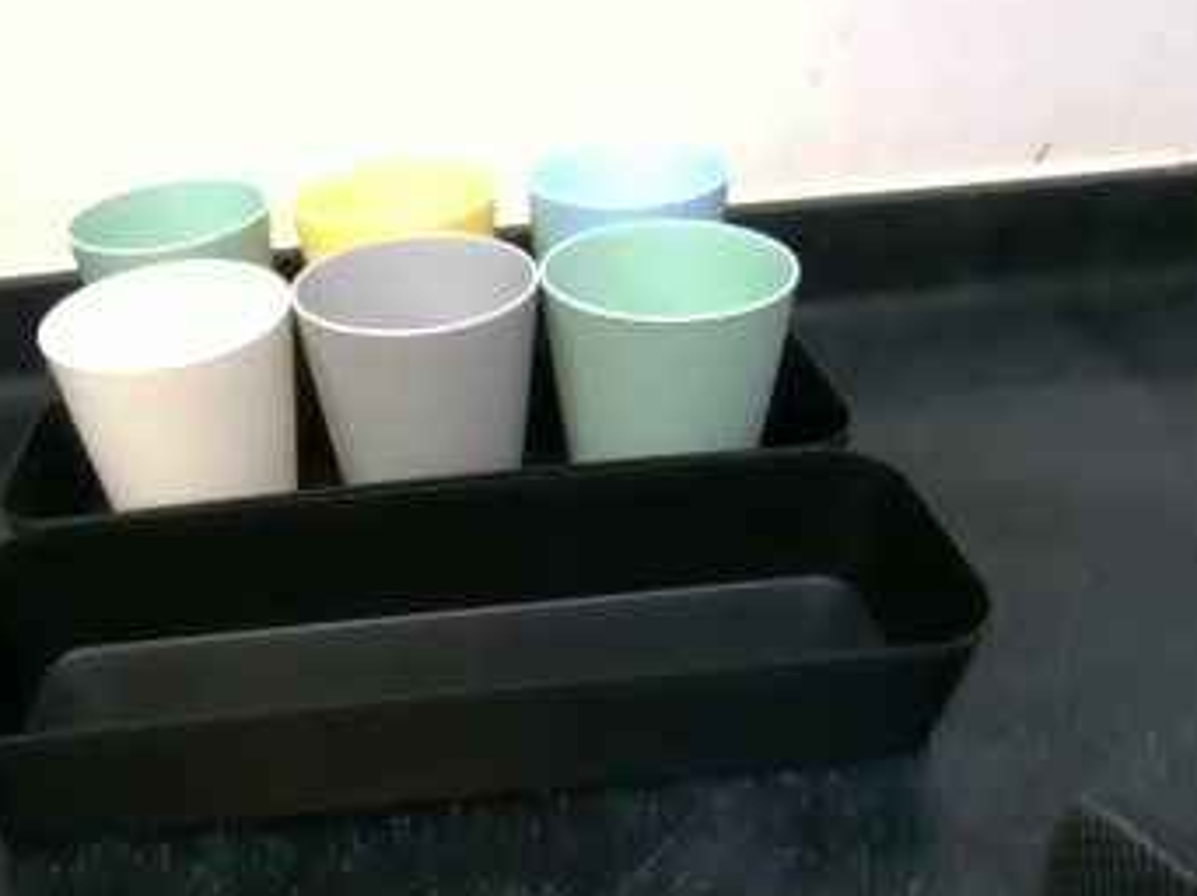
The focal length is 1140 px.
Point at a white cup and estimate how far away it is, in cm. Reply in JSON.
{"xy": [204, 365], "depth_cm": 32.4}
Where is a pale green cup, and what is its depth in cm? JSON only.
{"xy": [670, 288], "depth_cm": 37.6}
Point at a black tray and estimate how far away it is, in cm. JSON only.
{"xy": [306, 652], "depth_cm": 34.1}
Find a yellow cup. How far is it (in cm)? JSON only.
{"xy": [383, 201], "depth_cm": 44.5}
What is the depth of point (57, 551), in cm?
32.5
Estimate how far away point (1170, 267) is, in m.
0.501
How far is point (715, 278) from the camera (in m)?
0.369
